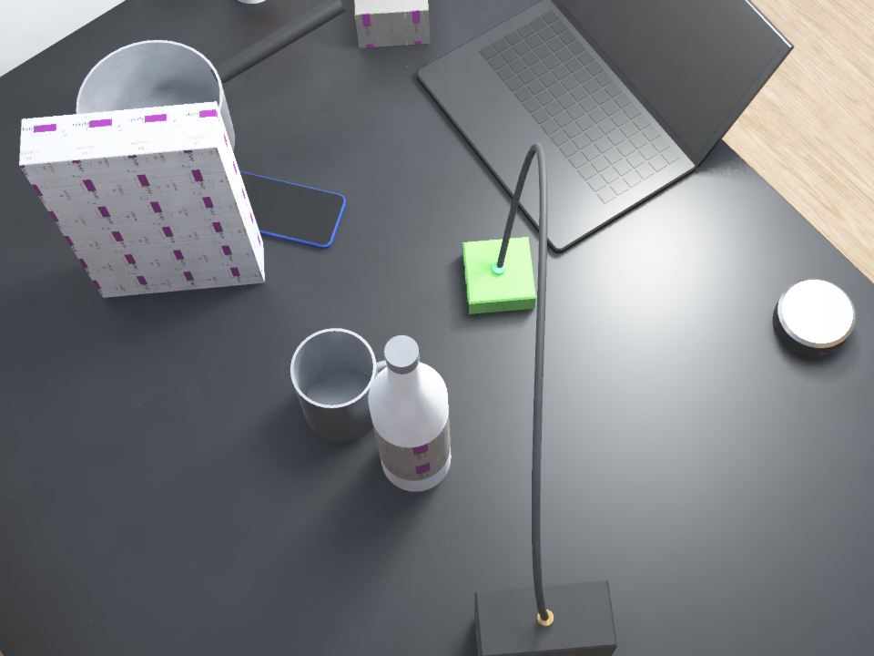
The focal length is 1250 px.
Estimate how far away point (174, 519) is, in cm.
134.3
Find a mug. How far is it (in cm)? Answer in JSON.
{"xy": [335, 381], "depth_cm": 139.8}
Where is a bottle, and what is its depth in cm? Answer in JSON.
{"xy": [411, 418], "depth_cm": 116.3}
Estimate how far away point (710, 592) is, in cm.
129.7
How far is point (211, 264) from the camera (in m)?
1.40
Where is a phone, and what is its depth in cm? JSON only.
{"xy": [294, 210], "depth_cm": 148.3}
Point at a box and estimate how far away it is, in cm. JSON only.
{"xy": [147, 197], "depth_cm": 125.6}
